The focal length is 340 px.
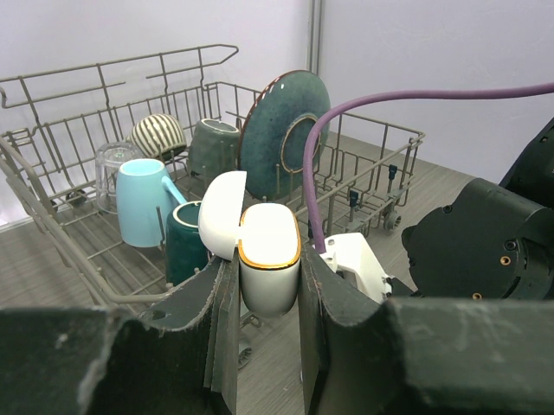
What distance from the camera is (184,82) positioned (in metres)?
0.71

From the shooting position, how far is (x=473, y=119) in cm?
71.8

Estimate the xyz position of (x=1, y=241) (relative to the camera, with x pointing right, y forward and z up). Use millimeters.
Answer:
(-446, 541, -52)

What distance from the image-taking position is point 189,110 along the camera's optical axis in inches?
29.23

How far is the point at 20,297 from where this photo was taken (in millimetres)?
441

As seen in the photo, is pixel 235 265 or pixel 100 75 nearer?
pixel 235 265

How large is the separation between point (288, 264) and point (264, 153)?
37.5cm

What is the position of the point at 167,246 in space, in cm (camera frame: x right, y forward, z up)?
(-12.4, 38.1, -4.2)

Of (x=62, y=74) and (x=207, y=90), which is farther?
(x=207, y=90)

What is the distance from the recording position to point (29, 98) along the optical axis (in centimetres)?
52.9

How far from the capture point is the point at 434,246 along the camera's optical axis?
184 mm

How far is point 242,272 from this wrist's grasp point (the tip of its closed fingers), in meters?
0.03

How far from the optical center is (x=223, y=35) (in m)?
0.74

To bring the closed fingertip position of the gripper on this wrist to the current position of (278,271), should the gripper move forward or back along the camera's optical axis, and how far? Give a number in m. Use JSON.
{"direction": "back", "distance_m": 0.035}

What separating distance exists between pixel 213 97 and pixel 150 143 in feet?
0.77

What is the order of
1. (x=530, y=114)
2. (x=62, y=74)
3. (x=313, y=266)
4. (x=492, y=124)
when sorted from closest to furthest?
1. (x=313, y=266)
2. (x=62, y=74)
3. (x=530, y=114)
4. (x=492, y=124)

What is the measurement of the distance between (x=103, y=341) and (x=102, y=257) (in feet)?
1.75

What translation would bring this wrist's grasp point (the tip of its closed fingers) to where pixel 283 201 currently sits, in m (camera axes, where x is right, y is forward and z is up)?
(0.013, 0.459, 0.031)

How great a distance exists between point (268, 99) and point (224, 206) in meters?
0.36

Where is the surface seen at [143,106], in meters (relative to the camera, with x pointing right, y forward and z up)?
(-0.266, 0.667, 0.202)

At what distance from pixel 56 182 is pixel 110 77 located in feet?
0.70

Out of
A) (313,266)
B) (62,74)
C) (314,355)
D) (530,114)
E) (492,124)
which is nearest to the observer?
(314,355)

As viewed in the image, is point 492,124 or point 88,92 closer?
point 88,92

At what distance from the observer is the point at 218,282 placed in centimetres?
9.8

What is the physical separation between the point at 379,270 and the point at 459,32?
2.094 ft

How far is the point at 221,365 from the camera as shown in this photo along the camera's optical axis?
7.9 cm

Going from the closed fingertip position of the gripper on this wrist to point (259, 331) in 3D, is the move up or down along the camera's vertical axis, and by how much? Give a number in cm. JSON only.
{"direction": "down", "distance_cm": 12.5}
